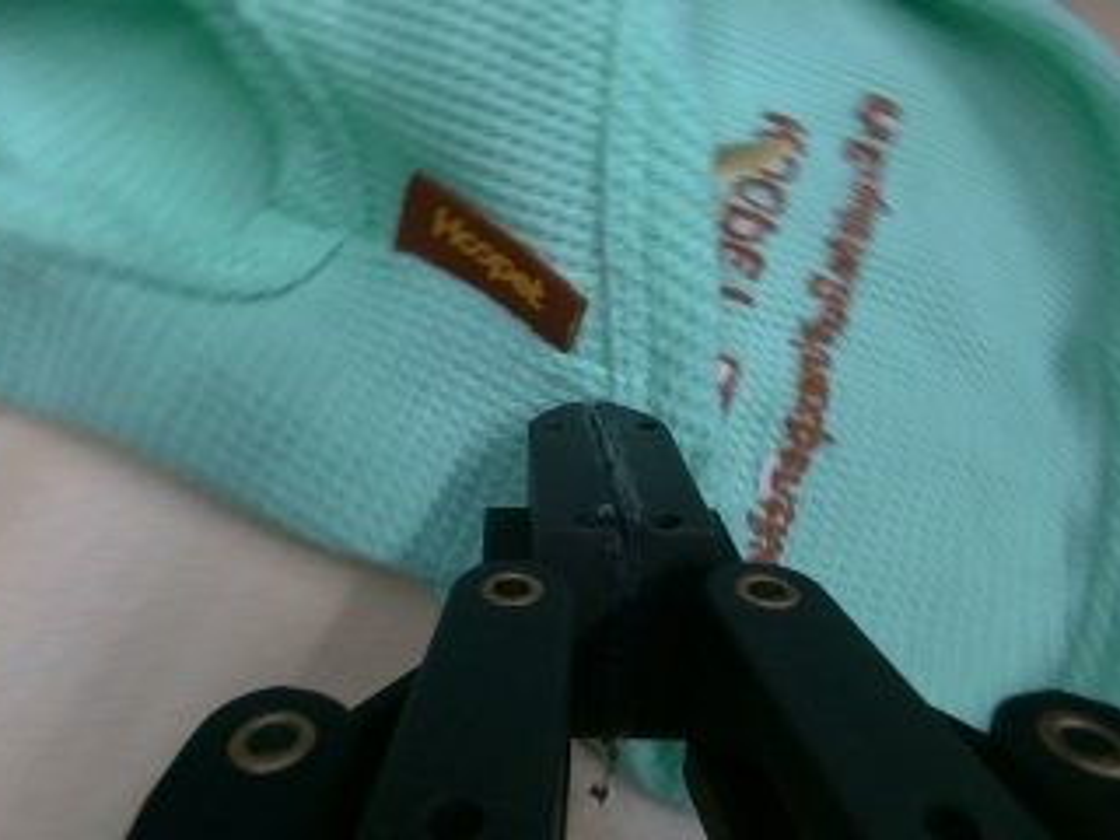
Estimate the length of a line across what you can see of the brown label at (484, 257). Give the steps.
Actual size ≈ 3.0 cm
Edges: (403, 206), (581, 317)
Size in the image = √((581 − 403)² + (317 − 206)²) = 210 px
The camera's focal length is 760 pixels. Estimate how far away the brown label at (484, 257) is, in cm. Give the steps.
Depth = focal length × actual size ÷ size in the image = 760 × 3.0 ÷ 210 = 10.9 cm
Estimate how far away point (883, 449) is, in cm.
10.6
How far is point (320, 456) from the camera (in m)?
0.091
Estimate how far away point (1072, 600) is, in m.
0.125
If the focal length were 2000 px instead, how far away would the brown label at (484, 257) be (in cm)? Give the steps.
Depth = focal length × actual size ÷ size in the image = 2000 × 3.0 ÷ 210 = 28.6 cm
